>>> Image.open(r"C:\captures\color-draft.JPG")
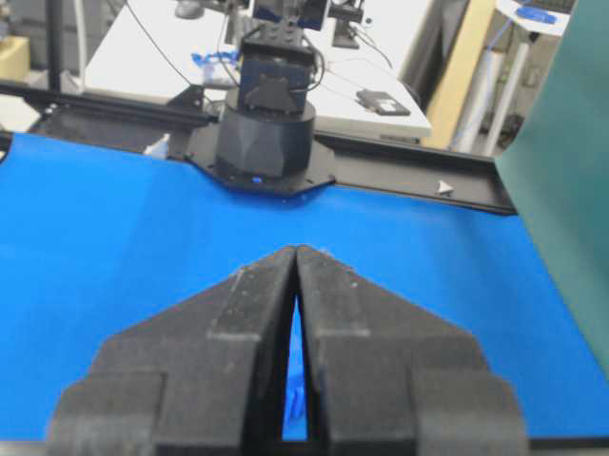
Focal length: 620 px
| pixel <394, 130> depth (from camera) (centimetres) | 111 |
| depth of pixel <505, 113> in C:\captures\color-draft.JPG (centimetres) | 256 |
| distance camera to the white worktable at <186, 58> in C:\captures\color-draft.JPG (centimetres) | 121 |
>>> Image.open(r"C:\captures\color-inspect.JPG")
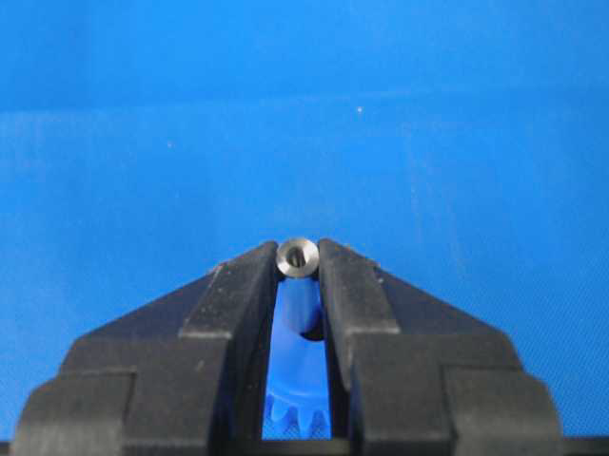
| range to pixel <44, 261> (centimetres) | 26 |
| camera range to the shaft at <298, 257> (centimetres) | 16 |
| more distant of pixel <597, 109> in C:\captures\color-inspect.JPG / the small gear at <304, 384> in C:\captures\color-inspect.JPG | pixel <597, 109> in C:\captures\color-inspect.JPG |
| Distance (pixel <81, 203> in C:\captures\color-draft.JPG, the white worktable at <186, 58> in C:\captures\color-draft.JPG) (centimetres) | 61 |
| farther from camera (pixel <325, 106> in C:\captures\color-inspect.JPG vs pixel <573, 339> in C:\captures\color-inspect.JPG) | pixel <325, 106> in C:\captures\color-inspect.JPG |
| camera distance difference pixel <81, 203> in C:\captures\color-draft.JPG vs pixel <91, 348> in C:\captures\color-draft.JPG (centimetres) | 18 |
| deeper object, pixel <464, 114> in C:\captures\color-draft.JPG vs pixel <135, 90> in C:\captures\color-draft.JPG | pixel <464, 114> in C:\captures\color-draft.JPG |
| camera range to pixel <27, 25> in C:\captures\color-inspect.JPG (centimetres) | 32 |
